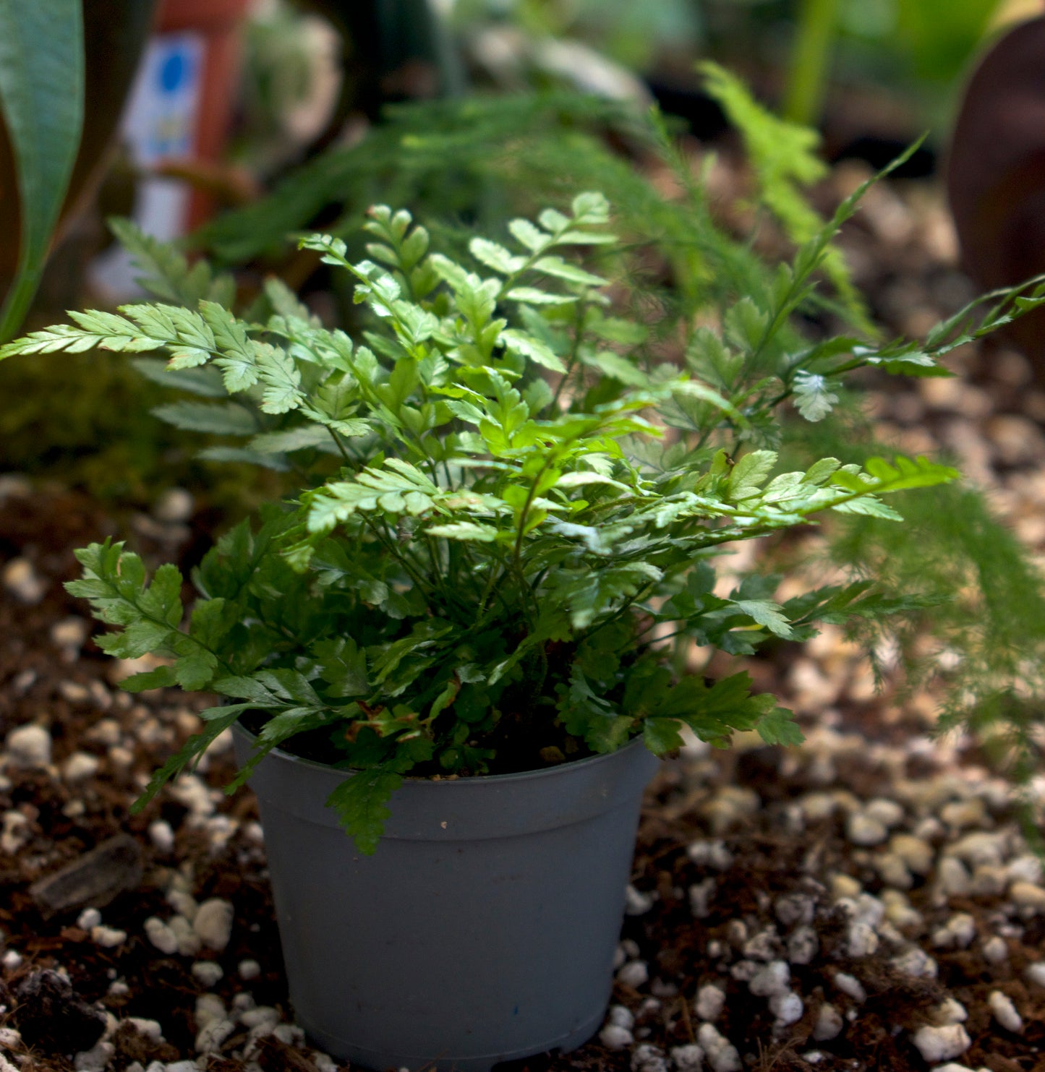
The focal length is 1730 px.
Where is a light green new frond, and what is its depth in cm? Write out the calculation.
Location: (781, 168)
Edges: (708, 61), (865, 321)
Apparent size = √((865 − 708)² + (321 − 61)²) = 304 px
Physical size ≈ 10.3 cm
Depth = focal length × physical size / apparent size = 1730 × 10.3 / 304 = 58.6 cm
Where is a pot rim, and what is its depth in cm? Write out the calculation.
Location: (454, 779)
Edges: (232, 728), (660, 757)
Apparent size = √((660 − 232)² + (757 − 728)²) = 429 px
Physical size ≈ 10.6 cm
Depth = focal length × physical size / apparent size = 1730 × 10.6 / 429 = 42.7 cm
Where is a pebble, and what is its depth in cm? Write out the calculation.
Location: (942, 1042)
Edges: (914, 1043), (971, 1040)
Apparent size = √((971 − 914)² + (1043 − 1040)²) = 57 px
Physical size ≈ 1.6 cm
Depth = focal length × physical size / apparent size = 1730 × 1.6 / 57 = 48.6 cm
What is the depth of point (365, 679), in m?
0.425
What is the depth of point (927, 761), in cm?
66.8
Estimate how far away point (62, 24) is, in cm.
52.7
